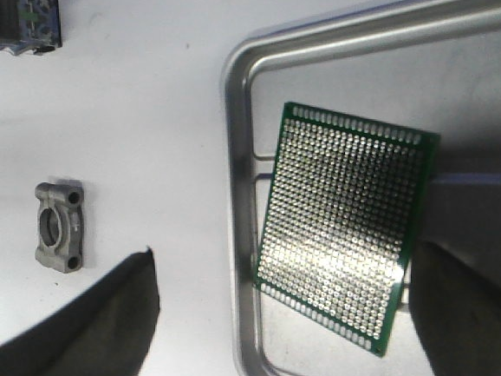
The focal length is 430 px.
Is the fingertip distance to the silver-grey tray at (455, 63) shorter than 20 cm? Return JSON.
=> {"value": true}
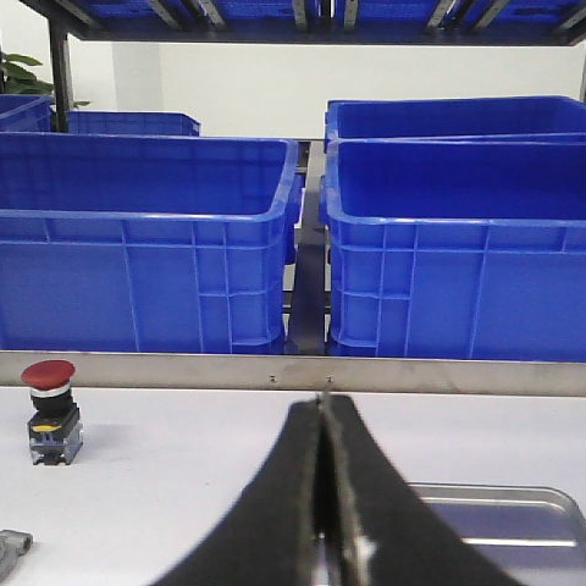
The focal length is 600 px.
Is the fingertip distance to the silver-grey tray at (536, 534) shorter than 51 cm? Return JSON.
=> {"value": true}
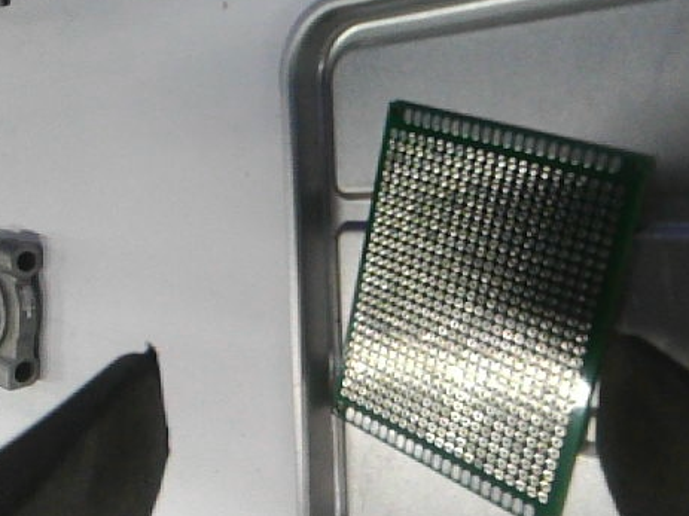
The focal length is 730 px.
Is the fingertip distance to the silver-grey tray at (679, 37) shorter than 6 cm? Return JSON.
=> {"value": false}
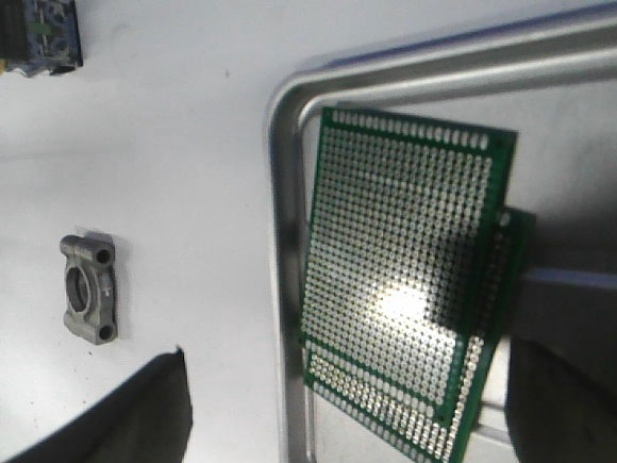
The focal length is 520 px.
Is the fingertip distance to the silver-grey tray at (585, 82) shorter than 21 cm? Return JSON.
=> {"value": true}
